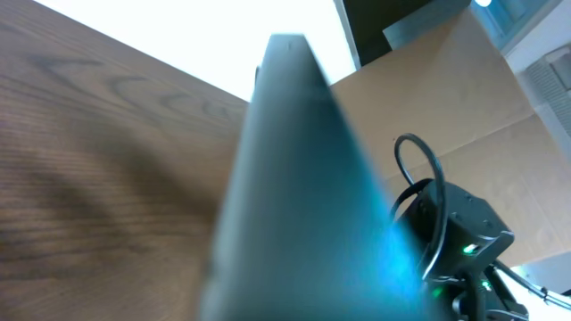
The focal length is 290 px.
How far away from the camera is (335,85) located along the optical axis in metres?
1.10

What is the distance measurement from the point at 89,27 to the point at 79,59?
3.29 inches

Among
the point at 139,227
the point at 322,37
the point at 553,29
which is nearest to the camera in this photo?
the point at 139,227

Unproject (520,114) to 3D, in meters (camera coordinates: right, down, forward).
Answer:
(0.711, -0.142, 0.876)

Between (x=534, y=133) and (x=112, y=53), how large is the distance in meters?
1.10

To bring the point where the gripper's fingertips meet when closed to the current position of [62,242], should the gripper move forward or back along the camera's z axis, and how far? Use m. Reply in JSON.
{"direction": "forward", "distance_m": 0.183}

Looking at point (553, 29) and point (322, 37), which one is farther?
point (553, 29)

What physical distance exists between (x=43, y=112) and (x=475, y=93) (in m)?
1.07

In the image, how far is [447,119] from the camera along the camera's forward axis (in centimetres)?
95.0

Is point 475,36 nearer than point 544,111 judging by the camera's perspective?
Yes

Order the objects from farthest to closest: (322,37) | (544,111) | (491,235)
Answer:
(544,111) > (322,37) > (491,235)

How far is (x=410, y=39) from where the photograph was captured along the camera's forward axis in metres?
1.01

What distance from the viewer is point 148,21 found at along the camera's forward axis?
489 millimetres

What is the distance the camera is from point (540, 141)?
85.8 centimetres

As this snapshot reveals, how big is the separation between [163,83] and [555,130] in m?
3.34

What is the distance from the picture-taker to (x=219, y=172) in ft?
1.96

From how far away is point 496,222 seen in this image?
0.709ft

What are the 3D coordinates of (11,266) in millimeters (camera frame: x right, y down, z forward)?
(-228, 87, 236)

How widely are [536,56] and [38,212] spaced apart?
3.27 meters

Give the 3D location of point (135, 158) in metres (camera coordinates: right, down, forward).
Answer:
(-0.216, -0.004, 0.409)

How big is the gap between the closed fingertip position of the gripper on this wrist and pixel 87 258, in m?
0.29

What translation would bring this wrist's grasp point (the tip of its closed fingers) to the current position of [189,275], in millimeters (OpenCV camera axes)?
(-136, 127, 307)

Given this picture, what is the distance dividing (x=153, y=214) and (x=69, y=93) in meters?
0.19

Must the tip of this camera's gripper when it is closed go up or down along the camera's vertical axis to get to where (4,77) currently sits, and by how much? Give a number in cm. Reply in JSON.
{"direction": "up", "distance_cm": 12.1}

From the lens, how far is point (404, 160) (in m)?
1.00

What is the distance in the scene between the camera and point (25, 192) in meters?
0.27

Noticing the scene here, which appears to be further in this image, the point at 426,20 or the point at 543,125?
the point at 426,20
